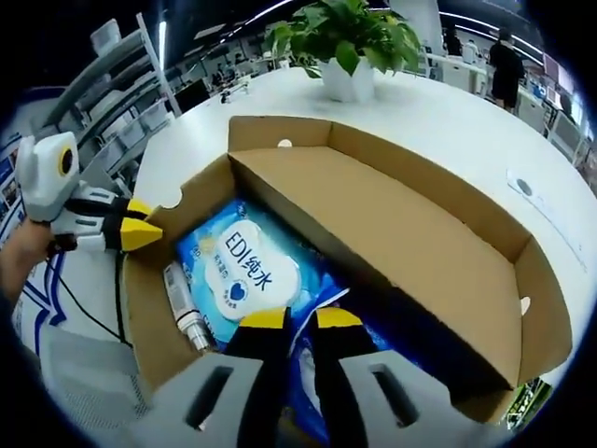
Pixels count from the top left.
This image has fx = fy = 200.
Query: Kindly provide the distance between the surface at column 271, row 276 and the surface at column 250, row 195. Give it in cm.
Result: About 9.7 centimeters
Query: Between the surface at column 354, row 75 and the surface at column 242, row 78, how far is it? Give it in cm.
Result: About 78.0 centimeters
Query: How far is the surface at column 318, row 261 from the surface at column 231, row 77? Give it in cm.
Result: About 659.3 centimeters
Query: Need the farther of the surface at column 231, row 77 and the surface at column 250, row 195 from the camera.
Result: The surface at column 231, row 77
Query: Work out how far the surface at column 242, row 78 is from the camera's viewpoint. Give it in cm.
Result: About 83.6 centimeters
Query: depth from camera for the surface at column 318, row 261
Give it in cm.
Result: About 13.6 centimeters
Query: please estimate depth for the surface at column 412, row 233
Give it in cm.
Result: About 11.3 centimeters
